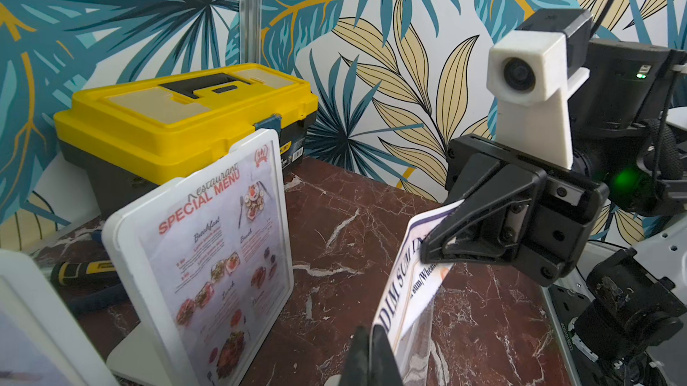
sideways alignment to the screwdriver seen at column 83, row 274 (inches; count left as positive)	12.8
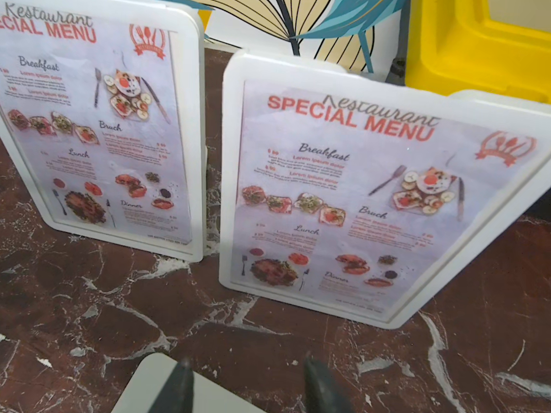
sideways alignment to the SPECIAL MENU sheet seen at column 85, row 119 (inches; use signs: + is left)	4.7
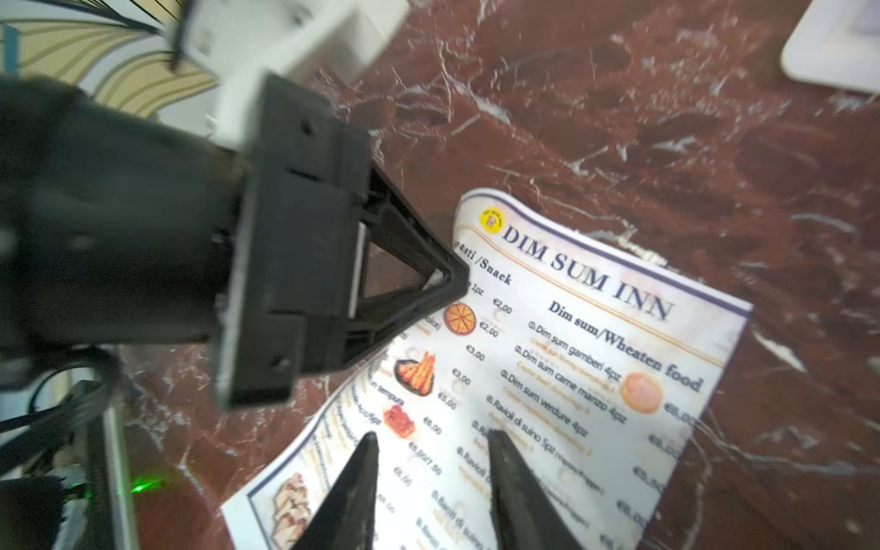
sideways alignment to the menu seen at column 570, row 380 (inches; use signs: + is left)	-2.3
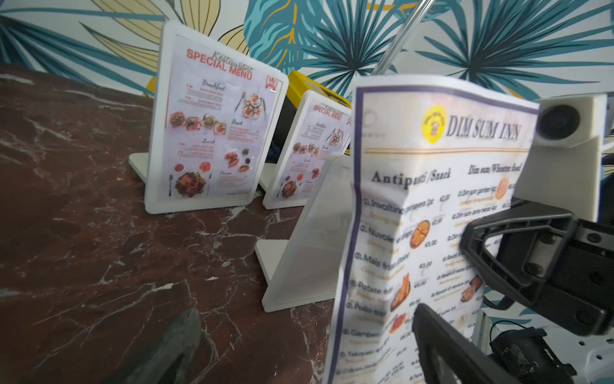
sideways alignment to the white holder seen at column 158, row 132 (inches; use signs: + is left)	6.8
